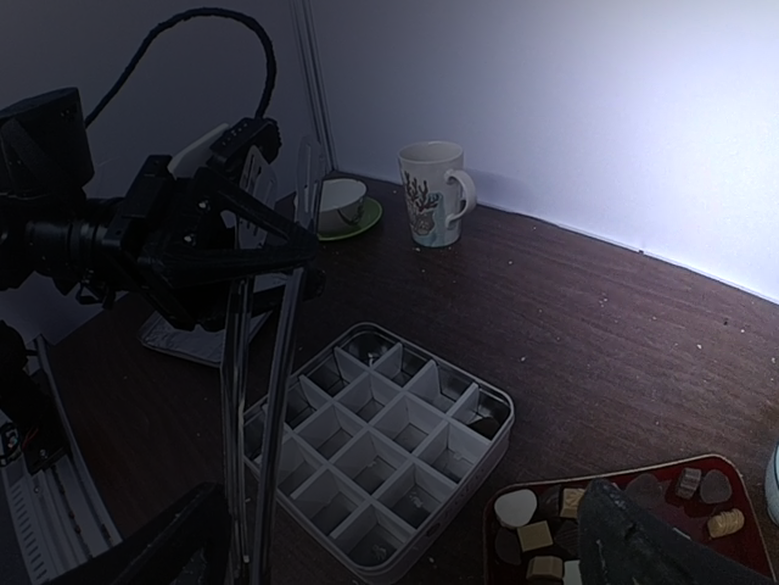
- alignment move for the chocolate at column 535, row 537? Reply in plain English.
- Move the gripper 102 millimetres to the right and 183 millimetres down.
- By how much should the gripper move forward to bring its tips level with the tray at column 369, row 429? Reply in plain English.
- 185 millimetres.
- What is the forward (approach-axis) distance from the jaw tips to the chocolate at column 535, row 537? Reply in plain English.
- 100 millimetres or so.
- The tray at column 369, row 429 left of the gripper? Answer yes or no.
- Yes.
